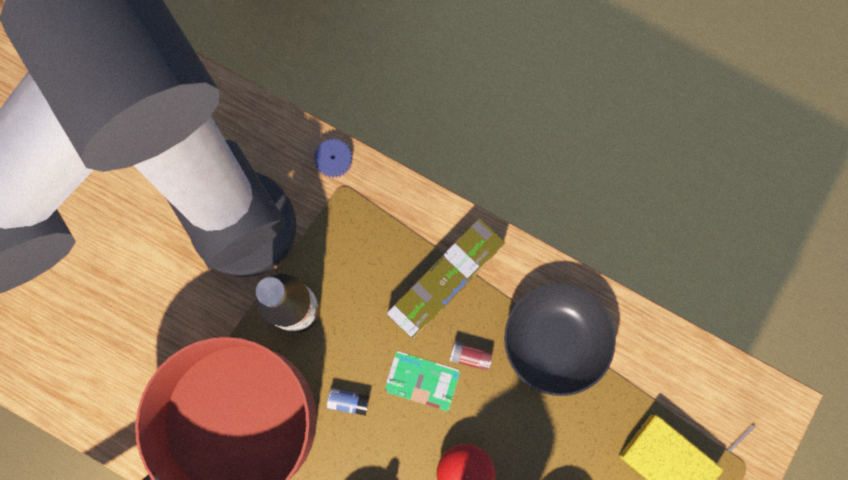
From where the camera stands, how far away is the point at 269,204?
3.531 feet

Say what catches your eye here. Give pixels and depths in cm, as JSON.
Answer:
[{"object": "card", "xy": [422, 381], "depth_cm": 120.9}]

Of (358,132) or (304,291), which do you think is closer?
(304,291)

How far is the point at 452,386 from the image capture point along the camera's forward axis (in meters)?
1.208

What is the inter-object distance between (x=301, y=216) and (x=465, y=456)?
37.7 cm

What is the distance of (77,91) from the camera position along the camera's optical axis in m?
0.601

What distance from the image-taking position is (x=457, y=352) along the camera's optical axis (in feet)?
3.905

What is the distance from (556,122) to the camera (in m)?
2.031

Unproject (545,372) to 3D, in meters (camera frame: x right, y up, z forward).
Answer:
(0.155, -0.169, 1.205)

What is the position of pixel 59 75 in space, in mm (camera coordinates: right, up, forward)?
(-234, 106, 605)

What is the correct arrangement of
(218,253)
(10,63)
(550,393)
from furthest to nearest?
(10,63)
(550,393)
(218,253)

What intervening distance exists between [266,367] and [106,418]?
0.213 metres

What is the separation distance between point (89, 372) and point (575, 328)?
628 mm

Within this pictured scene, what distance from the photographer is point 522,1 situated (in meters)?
2.073

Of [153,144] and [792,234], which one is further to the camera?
[792,234]

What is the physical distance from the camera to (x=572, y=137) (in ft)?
6.646

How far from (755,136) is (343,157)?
45.02 inches

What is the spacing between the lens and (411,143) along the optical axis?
2021 mm
